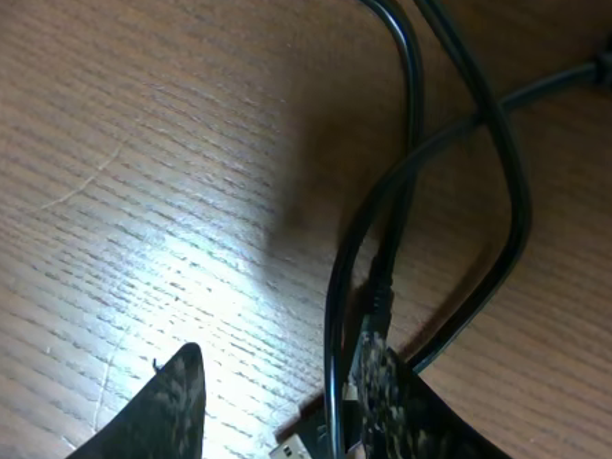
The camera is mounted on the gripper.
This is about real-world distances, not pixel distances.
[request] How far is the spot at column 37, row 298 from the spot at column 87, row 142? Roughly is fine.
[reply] The distance is about 52 millimeters.
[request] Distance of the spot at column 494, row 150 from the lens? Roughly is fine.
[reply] Somewhere near 124 millimeters.
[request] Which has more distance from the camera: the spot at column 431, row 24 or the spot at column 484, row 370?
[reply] The farther one is the spot at column 484, row 370.
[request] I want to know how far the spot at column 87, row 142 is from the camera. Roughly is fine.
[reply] Its depth is about 123 millimeters.
